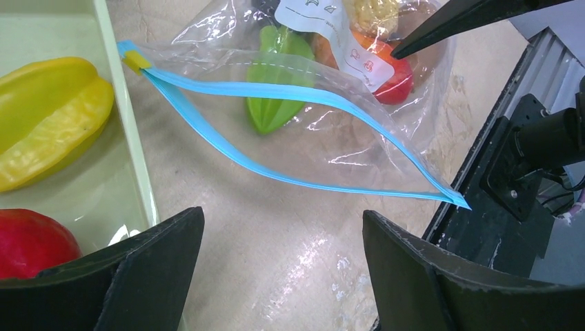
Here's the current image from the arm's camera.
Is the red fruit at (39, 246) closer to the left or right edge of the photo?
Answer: Left
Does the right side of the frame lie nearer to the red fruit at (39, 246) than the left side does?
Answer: No
